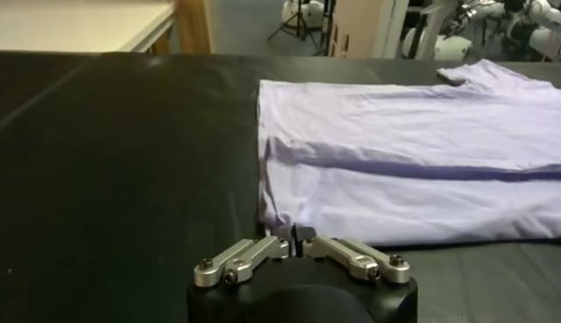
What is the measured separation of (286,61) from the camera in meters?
0.48

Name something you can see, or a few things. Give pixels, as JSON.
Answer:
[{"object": "T-shirt", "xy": [412, 158]}]

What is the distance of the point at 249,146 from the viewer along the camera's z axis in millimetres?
333

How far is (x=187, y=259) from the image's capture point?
0.23m

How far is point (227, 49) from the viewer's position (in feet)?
7.95

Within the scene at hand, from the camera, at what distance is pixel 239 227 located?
0.27 m

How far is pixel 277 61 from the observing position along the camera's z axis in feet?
1.59

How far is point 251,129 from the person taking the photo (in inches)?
13.97
